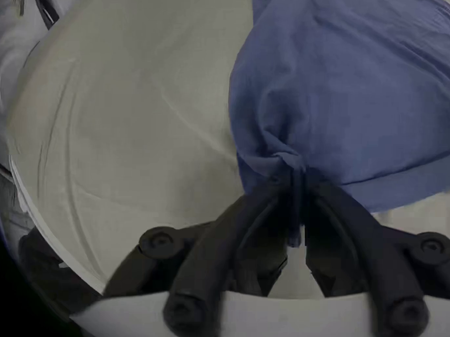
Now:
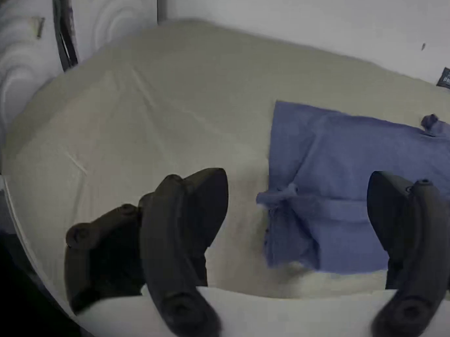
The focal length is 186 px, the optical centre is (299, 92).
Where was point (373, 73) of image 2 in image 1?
out of view
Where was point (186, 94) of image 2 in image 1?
out of view
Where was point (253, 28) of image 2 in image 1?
out of view
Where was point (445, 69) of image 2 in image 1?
out of view
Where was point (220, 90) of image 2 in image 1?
out of view
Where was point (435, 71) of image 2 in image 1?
out of view
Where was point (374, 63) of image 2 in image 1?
out of view
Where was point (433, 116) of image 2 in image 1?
out of view
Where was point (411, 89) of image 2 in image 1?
out of view
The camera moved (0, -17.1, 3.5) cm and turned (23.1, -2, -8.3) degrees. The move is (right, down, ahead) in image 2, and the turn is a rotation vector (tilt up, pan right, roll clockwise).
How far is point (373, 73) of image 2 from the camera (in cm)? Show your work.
Same point in image 1: out of view, so can't triangulate
Estimated depth ≈ 80.5 cm
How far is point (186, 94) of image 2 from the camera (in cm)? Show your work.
Same point in image 1: out of view, so can't triangulate
Estimated depth ≈ 37.5 cm
